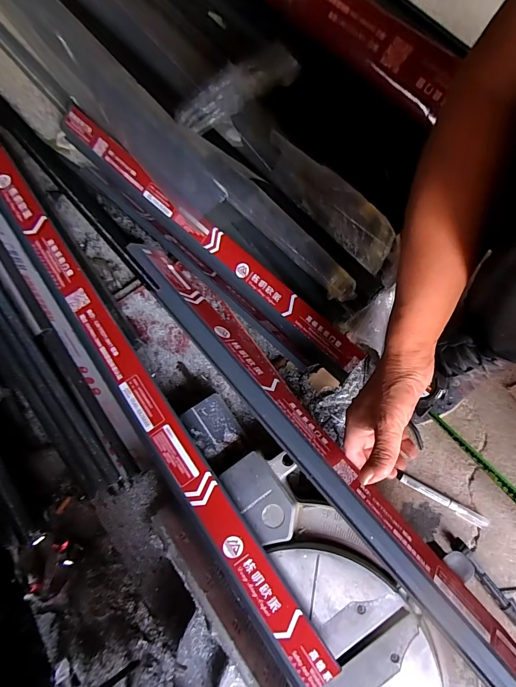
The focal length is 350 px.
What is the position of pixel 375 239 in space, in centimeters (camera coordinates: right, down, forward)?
(17.8, -14.8, 53.4)

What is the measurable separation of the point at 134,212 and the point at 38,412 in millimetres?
361

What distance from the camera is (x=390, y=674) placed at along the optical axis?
31.0 centimetres

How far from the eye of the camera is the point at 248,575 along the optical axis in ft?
1.15

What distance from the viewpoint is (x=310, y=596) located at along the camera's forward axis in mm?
349

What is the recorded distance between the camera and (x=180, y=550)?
1.106 feet

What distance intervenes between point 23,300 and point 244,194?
1.194 feet

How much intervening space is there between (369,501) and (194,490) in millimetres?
195

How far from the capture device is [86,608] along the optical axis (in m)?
0.45

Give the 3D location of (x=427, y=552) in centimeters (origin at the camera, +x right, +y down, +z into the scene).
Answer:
(18.1, 22.3, 33.2)

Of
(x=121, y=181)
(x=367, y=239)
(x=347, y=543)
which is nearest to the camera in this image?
(x=347, y=543)

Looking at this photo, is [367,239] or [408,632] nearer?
[408,632]

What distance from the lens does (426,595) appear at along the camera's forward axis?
11.82 inches

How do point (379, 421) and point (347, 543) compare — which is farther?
point (347, 543)

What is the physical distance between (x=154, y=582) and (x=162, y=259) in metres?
0.44

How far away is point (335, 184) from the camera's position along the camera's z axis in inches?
18.74

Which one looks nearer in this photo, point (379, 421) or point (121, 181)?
point (379, 421)

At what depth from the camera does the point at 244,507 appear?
0.39 metres

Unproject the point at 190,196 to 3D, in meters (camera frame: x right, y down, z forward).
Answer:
(-0.097, -0.215, 0.583)

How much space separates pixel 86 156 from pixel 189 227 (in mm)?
271

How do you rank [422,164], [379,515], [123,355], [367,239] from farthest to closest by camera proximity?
[367,239], [123,355], [379,515], [422,164]

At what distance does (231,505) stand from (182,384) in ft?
0.69

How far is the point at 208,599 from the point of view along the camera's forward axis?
0.31m
